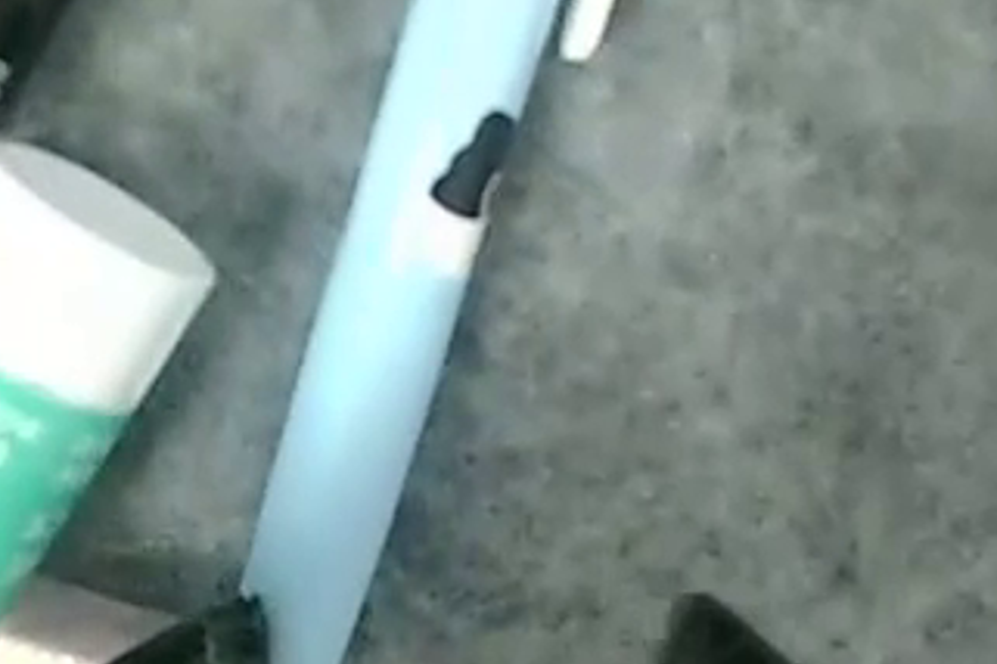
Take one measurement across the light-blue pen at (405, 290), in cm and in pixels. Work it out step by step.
Real size ≈ 1.1 cm
Edge pixels: (332, 267), (459, 308)
Apparent size = √((459 - 332)² + (308 - 267)²) = 133 px
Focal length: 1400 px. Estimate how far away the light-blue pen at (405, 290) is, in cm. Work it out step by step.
Distance = focal length · real size / apparent size = 1400 · 1.1 / 133 = 11.6 cm
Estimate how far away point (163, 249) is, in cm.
10.3
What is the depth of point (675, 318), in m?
0.118
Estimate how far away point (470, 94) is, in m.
0.105
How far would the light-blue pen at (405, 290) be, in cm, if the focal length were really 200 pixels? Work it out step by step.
Distance = focal length · real size / apparent size = 200 · 1.1 / 133 = 1.7 cm
